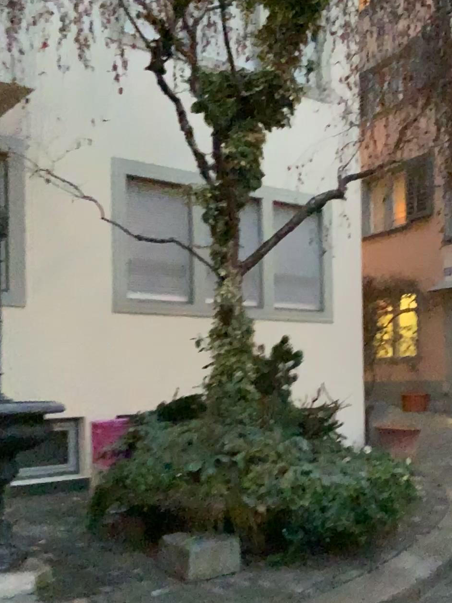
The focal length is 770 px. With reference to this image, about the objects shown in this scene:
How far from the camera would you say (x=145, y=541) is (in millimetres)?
4859

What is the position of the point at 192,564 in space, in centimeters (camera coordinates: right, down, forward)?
(-19, 148, 427)

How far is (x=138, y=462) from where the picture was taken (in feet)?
16.1

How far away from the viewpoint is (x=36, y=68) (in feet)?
13.9

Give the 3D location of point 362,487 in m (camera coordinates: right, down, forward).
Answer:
(0.86, 1.18, 4.77)

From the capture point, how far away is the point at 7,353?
16.5 ft

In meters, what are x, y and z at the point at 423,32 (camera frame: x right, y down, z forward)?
(1.04, -1.41, 4.10)

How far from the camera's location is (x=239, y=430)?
15.8 feet

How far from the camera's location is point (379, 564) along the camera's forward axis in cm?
453

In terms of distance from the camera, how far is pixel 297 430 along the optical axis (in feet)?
16.1

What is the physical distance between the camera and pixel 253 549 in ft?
15.5

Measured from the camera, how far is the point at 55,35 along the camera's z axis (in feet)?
13.1
